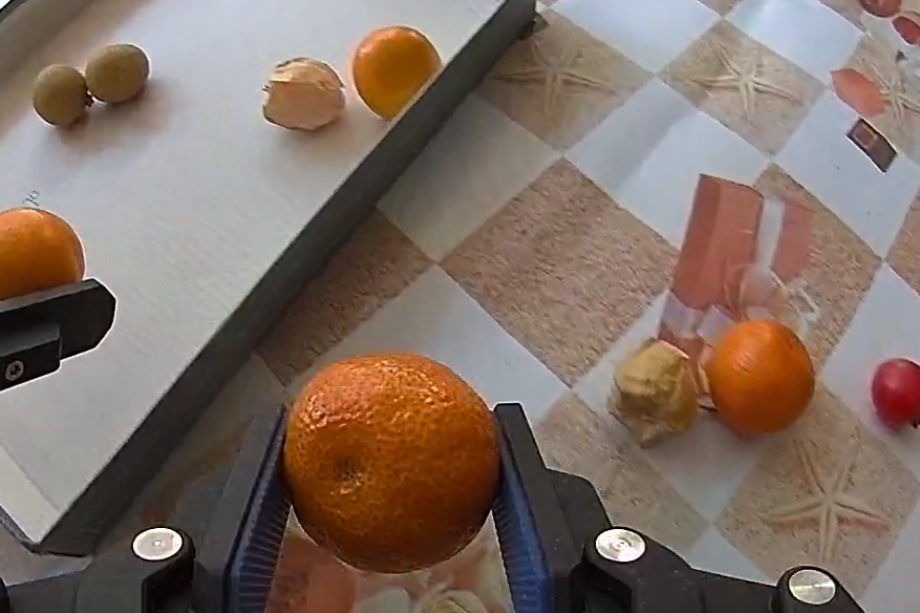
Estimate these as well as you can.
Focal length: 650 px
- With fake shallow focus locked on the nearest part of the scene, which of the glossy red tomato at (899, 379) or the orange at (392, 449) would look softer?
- the glossy red tomato
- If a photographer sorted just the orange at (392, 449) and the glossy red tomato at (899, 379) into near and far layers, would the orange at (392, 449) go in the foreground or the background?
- the foreground
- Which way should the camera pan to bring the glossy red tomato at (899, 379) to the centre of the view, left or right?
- right
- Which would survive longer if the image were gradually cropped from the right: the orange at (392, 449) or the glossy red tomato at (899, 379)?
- the orange
